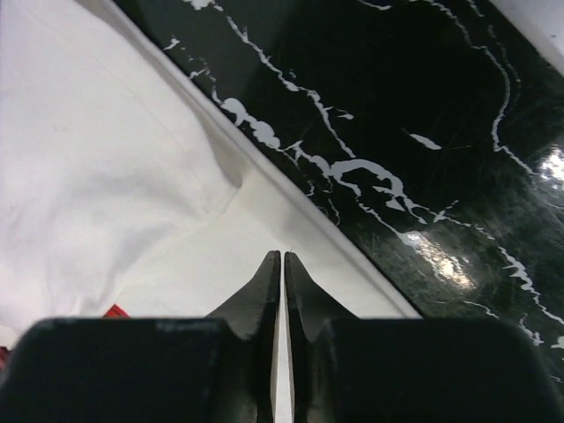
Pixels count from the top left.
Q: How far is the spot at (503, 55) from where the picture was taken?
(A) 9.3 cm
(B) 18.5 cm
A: (A)
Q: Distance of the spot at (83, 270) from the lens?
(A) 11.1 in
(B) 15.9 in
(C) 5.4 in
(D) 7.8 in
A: (A)
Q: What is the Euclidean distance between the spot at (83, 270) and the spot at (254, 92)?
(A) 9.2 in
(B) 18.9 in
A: (A)
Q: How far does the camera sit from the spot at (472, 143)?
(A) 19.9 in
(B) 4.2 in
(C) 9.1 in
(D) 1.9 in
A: (B)
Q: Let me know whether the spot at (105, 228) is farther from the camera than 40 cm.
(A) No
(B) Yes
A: (A)
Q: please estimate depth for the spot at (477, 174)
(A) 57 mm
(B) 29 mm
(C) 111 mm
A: (C)
